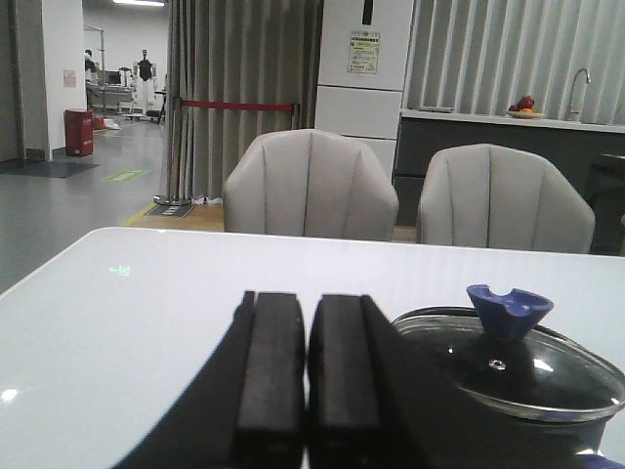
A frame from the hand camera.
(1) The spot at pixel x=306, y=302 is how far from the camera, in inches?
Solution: 25.7in
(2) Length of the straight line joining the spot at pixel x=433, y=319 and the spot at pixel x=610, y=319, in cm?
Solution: 39.8cm
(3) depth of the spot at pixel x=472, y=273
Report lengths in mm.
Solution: 812mm
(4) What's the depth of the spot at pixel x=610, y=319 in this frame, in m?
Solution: 0.679m
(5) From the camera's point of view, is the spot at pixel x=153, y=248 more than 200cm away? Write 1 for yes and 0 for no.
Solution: 0
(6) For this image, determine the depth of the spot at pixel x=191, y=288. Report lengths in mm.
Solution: 661mm
